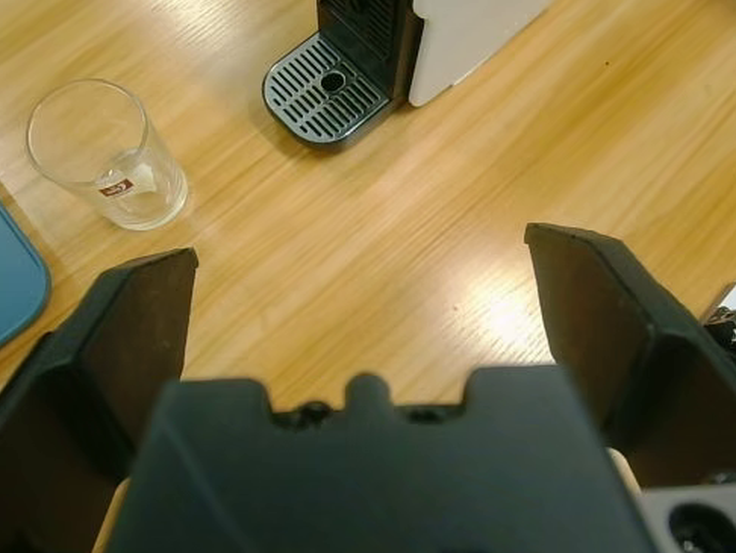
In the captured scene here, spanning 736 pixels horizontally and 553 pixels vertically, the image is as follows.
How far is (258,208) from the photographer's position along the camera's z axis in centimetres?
34.8

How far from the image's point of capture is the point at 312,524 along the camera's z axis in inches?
1.68

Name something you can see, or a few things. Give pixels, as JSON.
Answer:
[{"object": "glass", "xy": [111, 178]}]

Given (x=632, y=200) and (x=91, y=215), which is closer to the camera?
(x=91, y=215)

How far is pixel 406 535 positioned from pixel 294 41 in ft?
1.38

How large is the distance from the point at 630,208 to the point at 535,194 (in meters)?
0.08

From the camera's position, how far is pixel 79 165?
322 mm

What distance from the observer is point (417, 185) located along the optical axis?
0.36 meters

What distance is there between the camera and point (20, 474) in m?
0.06

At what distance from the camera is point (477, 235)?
35.5cm

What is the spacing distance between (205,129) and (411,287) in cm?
20.9

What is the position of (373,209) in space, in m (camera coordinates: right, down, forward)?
(0.004, -0.052, 0.355)

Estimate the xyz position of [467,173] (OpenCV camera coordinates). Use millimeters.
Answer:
(80, -83, 368)

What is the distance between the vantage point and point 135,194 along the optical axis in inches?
11.21

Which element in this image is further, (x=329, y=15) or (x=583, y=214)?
(x=583, y=214)

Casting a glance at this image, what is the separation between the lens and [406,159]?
14.46 inches

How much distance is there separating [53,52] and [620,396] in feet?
1.55
